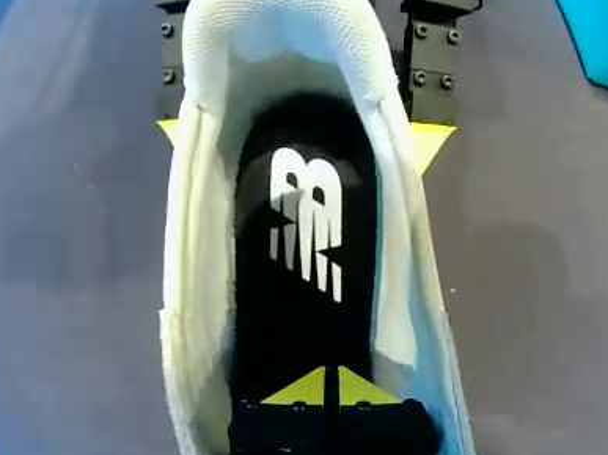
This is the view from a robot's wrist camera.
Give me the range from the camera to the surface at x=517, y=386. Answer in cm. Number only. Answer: 15.7
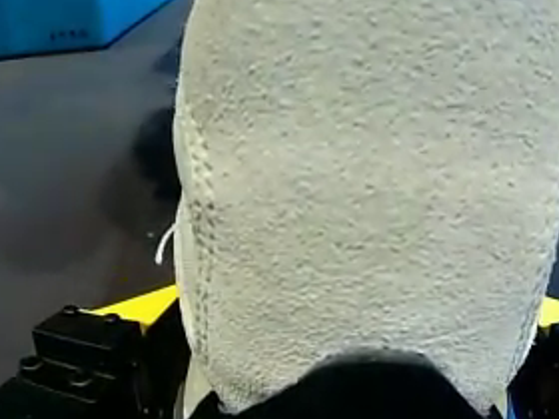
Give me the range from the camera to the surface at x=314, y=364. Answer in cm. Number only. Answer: 6.4
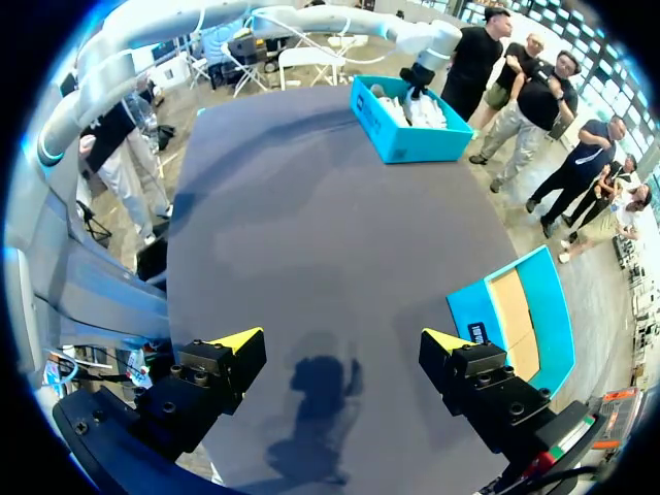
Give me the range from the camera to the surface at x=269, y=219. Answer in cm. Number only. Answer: 49.2
